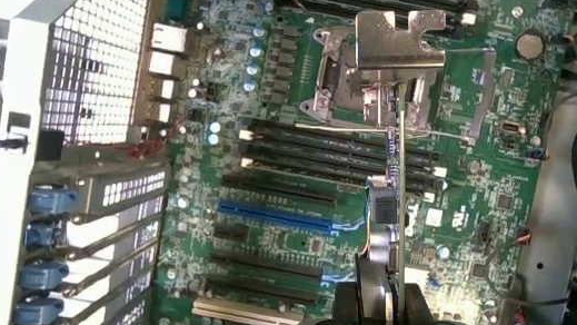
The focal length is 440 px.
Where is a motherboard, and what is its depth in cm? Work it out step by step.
Pixel: (275, 150)
Opposite edges: (169, 131), (535, 183)
Size in pixels = sqrt((535 - 169)^2 + (183 - 131)^2) = 370 px
Physical size ≈ 28.8 cm
Depth = focal length * physical size / size in pixels = 440 * 28.8 / 370 = 34.2 cm
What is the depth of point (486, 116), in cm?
33.8
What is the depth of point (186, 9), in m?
0.33
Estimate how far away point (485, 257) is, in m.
0.35
